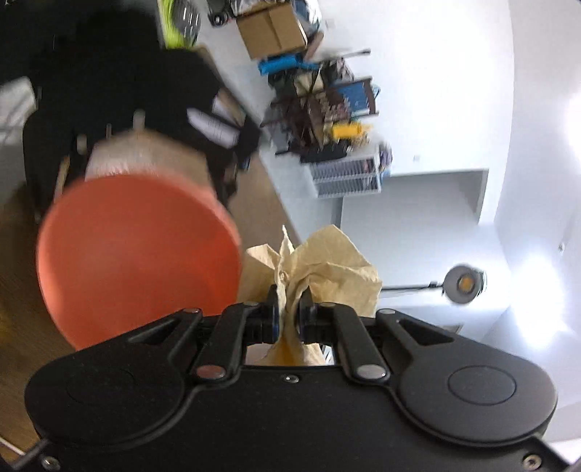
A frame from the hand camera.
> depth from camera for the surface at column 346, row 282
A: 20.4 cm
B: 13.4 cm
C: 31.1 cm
B
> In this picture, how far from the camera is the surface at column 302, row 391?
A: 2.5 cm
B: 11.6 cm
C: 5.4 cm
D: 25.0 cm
C
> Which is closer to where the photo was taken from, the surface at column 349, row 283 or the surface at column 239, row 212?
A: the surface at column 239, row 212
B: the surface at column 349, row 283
B
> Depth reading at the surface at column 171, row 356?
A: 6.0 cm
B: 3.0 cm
A
